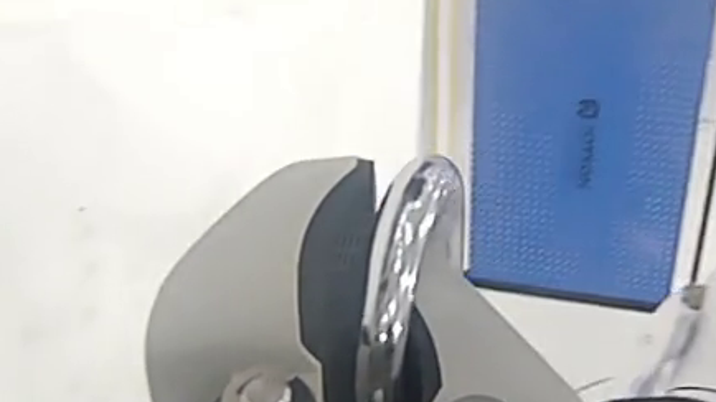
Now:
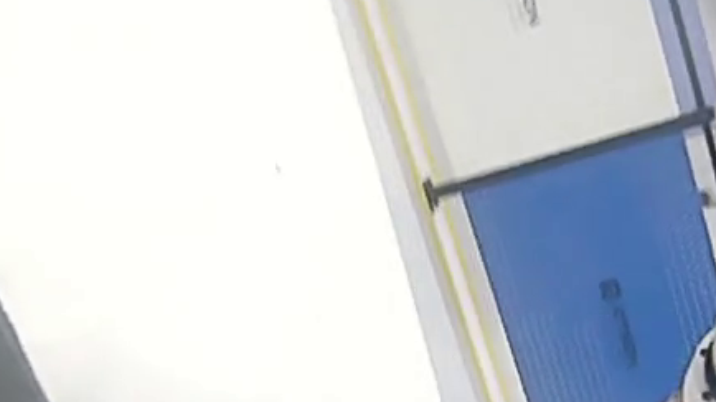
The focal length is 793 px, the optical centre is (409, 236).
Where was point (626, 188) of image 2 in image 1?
[636, 11]
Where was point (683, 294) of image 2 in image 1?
[648, 132]
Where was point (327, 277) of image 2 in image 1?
[348, 32]
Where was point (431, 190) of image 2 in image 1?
out of view
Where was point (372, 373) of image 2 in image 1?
[362, 151]
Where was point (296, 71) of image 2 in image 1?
out of view
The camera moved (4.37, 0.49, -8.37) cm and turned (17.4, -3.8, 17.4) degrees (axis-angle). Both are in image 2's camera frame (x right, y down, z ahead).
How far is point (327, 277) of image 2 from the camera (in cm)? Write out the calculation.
Match in image 1: (348, 32)
Lens distortion: small
With the camera's turn undone = (348, 32) rotated by (-17.4, 3.8, -17.4) degrees = (381, 293)
Shift in x = 381 - 327 = 54 px
Pixels from centre = 381 - 409 = -28 px
Depth = (focal length * move right - pixels from centre * move ahead) / shift = (793 * 4.37 - (-28) * (-8.37)) / 54 = (3465.41 - 234.36) / 54 = 3231.05 / 54 = 59.8 cm
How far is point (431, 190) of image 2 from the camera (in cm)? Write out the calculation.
Match in image 1: out of view, so can't triangulate
Estimated depth ~ 335.2 cm
